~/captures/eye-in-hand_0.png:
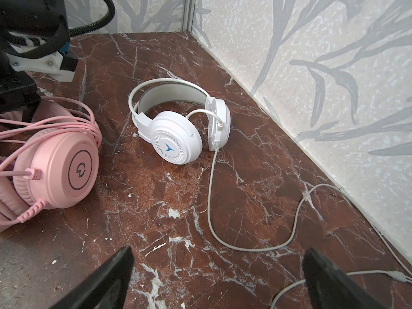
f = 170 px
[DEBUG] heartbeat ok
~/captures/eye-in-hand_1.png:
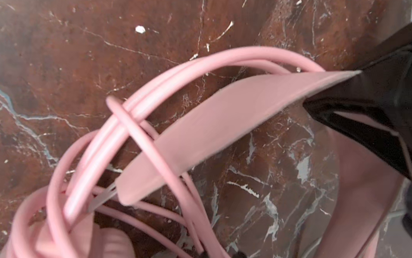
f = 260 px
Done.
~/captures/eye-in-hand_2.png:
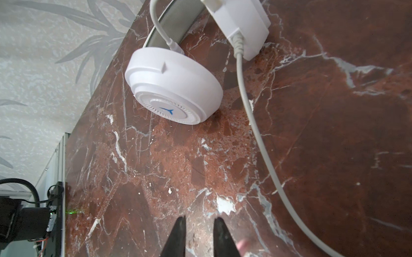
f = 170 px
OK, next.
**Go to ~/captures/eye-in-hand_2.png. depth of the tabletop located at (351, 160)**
12.0 cm

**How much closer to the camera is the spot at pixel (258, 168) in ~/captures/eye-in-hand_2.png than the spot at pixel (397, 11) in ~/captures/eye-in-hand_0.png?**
13.3 cm

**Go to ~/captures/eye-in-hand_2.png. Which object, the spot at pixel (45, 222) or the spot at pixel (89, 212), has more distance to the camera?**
the spot at pixel (45, 222)

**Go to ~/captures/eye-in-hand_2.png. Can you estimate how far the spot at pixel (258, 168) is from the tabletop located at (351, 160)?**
6.3 cm

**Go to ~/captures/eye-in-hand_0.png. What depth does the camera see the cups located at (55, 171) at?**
20.8 cm

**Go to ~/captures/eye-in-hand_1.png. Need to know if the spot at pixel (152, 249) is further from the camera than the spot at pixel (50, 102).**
yep

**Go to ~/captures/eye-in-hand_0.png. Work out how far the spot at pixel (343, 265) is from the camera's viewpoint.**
31.4 cm

